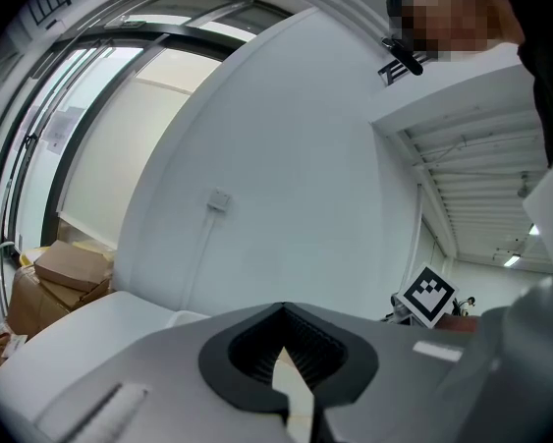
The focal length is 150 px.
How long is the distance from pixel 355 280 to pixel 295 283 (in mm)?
498

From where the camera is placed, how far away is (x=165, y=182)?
562 mm

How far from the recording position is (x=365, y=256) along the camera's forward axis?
3.186 ft

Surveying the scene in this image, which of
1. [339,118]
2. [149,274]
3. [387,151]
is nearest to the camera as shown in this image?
[149,274]

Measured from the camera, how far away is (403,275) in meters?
1.240

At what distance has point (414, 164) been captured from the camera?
1228 mm

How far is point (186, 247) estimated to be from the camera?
0.591 meters

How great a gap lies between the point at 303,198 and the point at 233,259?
0.473 m

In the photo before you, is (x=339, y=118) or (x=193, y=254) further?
(x=339, y=118)

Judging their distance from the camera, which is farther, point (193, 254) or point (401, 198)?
point (401, 198)

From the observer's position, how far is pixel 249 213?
2.272 feet

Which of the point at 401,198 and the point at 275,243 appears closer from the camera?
the point at 275,243

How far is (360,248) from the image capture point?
3.116ft

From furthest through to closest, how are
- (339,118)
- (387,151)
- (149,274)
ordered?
(387,151) → (339,118) → (149,274)

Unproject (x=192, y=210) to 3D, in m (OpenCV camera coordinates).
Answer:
(-0.367, -0.050, 0.605)

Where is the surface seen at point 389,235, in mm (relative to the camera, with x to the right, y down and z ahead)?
(987, 109, 1094)

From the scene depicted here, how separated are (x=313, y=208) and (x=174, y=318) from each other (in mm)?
762

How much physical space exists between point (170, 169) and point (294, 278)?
2.636 ft

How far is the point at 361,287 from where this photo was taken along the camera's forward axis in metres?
0.961

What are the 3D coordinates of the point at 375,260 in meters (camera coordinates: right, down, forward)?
(0.793, 0.308, 1.018)

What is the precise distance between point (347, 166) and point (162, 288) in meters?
1.251

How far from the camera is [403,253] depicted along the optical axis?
4.004 ft

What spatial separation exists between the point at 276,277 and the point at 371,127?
1443 mm
